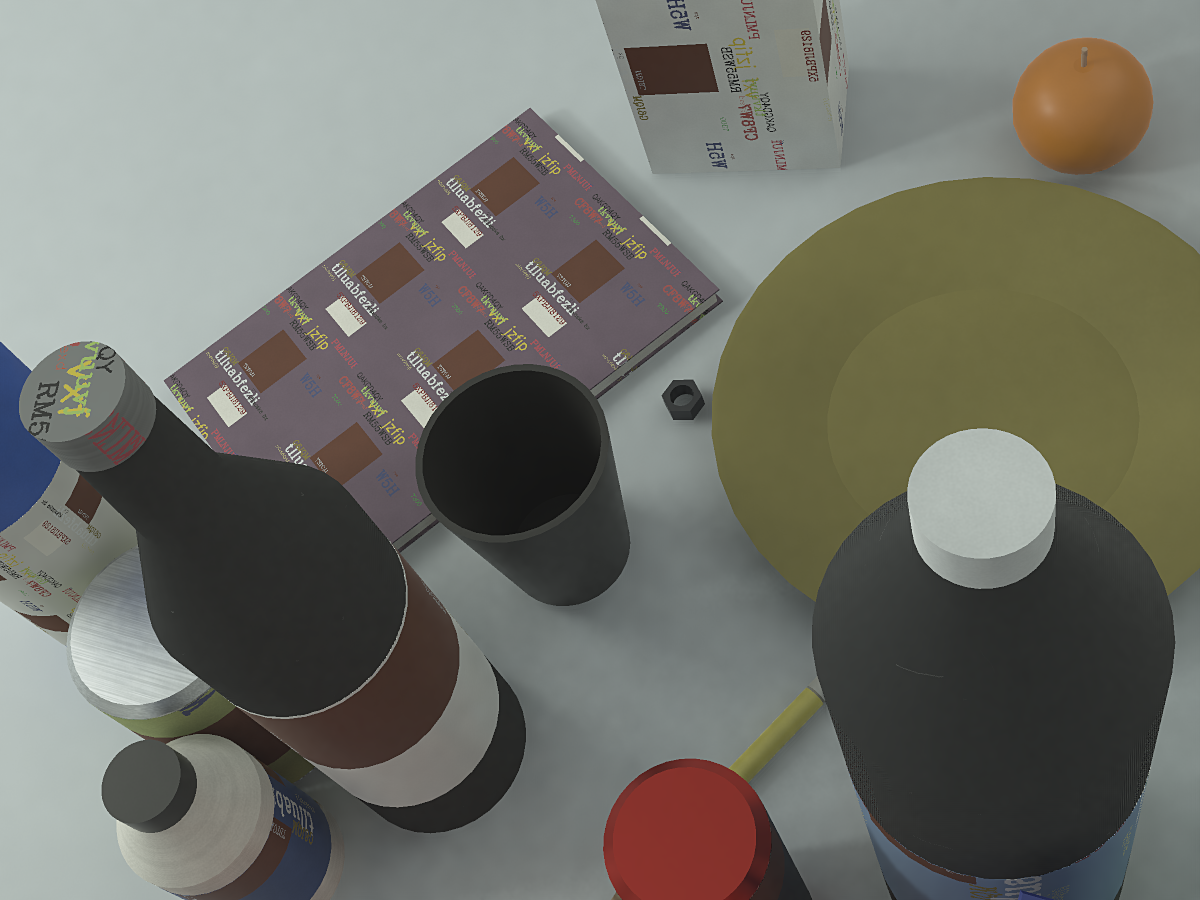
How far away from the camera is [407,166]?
824 mm

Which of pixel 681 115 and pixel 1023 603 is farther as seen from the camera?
pixel 681 115

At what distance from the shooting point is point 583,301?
0.745 m

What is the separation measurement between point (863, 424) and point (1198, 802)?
0.668 feet

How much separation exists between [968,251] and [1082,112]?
76 millimetres

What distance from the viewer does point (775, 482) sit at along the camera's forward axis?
0.675 metres

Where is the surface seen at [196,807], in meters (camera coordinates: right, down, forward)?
(-0.143, 0.127, 0.567)

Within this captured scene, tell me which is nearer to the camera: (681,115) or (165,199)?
(681,115)

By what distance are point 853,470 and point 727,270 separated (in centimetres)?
12.5

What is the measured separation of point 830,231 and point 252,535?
348 mm

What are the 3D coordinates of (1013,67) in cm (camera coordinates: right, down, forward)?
(19.8, -18.3, 76.4)

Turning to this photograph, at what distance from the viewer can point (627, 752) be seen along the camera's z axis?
0.649m

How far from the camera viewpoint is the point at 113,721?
711 millimetres

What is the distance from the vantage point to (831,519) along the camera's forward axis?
26.24 inches

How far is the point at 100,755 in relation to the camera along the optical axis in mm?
705

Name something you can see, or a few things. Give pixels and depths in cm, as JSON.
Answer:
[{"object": "bottle", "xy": [219, 823], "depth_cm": 57.2}, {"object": "plate", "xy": [962, 348], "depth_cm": 69.5}]

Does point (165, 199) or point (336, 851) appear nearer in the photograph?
point (336, 851)

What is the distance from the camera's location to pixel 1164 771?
23.51 inches
